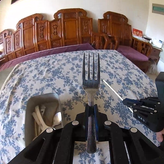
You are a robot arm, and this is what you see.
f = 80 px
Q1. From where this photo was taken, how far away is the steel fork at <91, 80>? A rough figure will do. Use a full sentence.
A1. In this image, the depth of the steel fork at <91, 80> is roughly 15 centimeters.

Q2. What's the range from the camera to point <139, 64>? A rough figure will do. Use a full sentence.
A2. From where the picture was taken, point <139, 64> is about 95 centimeters away.

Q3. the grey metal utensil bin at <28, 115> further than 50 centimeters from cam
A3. no

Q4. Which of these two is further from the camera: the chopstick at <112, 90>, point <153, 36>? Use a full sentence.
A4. In terms of distance to the camera, between the chopstick at <112, 90> and point <153, 36> the larger belongs to point <153, 36>.

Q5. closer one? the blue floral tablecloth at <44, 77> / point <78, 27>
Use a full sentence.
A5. Between the blue floral tablecloth at <44, 77> and point <78, 27>, the one more in the foreground is the blue floral tablecloth at <44, 77>.

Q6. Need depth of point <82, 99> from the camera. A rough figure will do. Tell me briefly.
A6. The camera is separated from point <82, 99> by 32 centimeters.

